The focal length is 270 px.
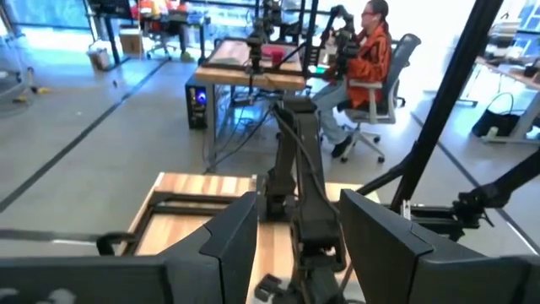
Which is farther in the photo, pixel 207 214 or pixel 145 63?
pixel 145 63

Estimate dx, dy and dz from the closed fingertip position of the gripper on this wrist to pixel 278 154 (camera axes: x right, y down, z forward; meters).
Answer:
(0.005, -0.019, 0.562)

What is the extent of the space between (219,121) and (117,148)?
102.0 cm

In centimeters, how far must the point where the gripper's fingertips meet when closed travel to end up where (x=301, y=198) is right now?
34.0

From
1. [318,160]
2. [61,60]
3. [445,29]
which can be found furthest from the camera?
[61,60]

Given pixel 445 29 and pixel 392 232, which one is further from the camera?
pixel 445 29

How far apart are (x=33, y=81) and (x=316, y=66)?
391.3 cm

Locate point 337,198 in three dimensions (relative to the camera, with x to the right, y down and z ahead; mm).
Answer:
(222, 149, 928)

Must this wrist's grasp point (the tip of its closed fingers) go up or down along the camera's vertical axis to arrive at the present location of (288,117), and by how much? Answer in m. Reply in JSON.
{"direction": "up", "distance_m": 0.091}

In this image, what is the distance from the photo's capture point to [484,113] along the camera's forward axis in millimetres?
3465

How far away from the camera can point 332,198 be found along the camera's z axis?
93.1cm

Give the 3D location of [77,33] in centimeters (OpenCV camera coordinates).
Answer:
(-336.7, -209.6, 465.6)

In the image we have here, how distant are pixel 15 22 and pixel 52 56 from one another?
747 mm

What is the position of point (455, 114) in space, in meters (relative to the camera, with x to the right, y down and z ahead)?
(2.769, -0.616, 4.109)

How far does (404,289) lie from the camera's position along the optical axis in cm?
6.3

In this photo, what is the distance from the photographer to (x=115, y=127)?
2.916 m

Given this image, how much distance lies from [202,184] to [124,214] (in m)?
1.326

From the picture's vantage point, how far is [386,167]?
2.752m

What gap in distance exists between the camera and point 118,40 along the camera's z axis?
4653 mm

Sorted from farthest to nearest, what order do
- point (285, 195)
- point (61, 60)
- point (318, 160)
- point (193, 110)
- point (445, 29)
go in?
1. point (61, 60)
2. point (445, 29)
3. point (193, 110)
4. point (285, 195)
5. point (318, 160)

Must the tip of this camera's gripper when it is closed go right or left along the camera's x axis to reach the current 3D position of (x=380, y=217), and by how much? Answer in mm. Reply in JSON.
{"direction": "right", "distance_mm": 21}

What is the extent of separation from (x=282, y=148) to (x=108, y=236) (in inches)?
19.35

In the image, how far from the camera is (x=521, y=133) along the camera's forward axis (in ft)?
10.992

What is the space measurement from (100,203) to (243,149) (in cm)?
129.9

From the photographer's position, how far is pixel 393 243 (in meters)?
0.066

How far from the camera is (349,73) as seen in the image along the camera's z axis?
7.736ft

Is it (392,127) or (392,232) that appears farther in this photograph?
(392,127)
